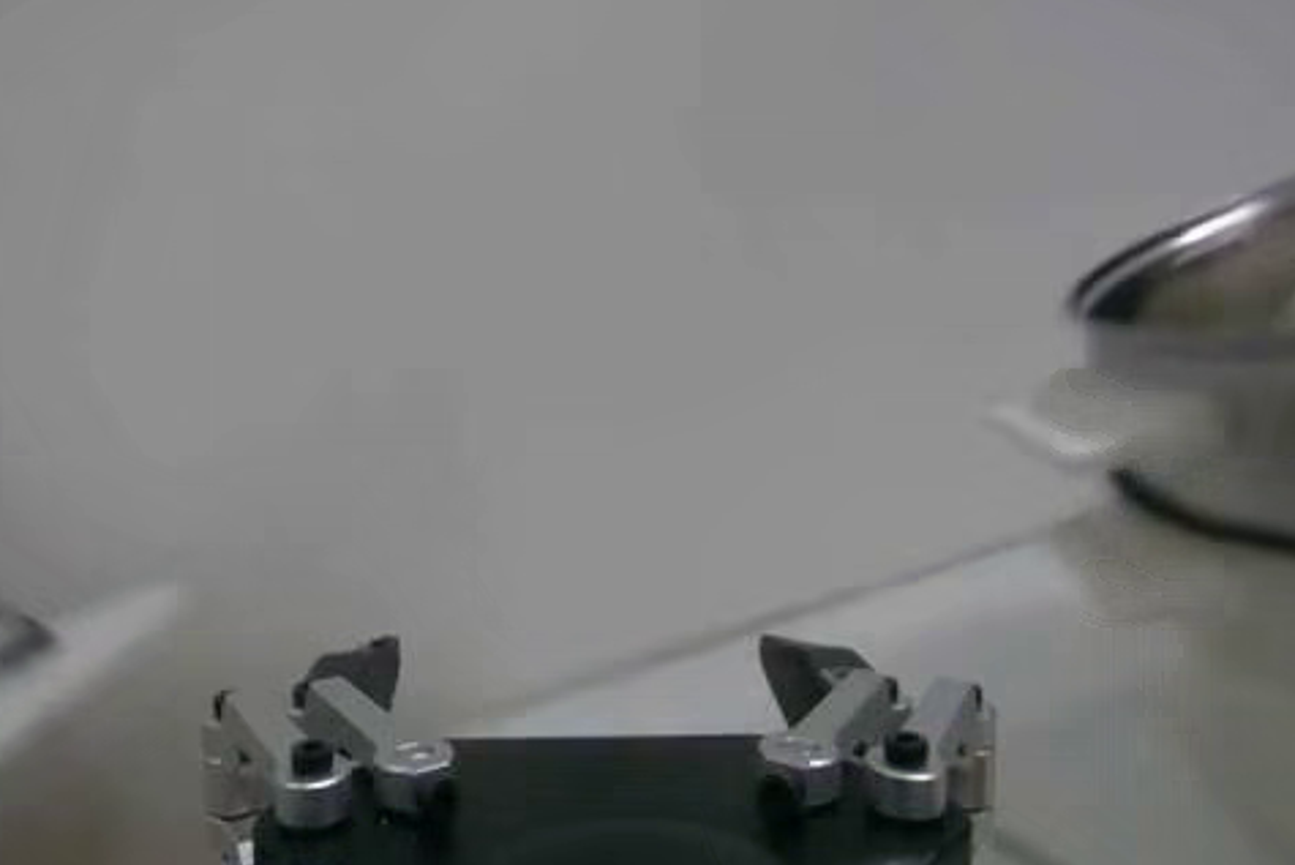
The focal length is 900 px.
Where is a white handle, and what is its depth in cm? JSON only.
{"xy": [1091, 421], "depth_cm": 30.1}
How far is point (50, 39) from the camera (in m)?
0.662
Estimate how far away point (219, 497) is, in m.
0.721
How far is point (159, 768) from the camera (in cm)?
77.8
